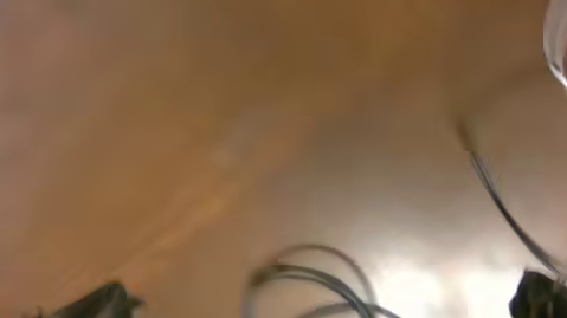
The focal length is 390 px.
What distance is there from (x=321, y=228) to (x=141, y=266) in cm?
21.5

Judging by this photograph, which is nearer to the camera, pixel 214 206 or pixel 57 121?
pixel 214 206

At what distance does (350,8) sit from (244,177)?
0.601ft

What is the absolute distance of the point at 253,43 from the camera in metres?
0.355

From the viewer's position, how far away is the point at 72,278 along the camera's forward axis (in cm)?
47.3

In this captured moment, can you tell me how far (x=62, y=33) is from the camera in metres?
0.413

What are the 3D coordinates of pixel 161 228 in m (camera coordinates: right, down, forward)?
(-0.130, 0.076, 0.422)

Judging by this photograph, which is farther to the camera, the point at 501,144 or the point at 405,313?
the point at 405,313

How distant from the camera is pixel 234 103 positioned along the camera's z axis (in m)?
0.371

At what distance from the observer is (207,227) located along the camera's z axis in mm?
405

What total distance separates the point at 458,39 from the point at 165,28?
266 millimetres

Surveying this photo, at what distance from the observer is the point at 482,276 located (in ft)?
1.085

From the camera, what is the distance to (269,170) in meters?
0.374

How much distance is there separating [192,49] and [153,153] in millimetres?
114

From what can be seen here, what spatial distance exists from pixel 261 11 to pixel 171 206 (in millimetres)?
216

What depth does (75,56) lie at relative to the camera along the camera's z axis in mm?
413

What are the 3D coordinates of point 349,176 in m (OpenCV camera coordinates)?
(0.062, 0.016, 0.351)

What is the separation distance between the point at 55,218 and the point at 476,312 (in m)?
0.467

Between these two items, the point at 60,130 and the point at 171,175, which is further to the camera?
the point at 60,130

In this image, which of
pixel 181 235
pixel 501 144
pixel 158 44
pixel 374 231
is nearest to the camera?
pixel 501 144

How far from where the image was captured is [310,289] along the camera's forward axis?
0.384 metres

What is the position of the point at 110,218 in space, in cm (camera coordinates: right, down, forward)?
(-19.1, 6.6, 43.9)

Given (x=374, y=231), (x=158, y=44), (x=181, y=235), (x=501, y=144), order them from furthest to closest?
1. (x=181, y=235)
2. (x=158, y=44)
3. (x=374, y=231)
4. (x=501, y=144)
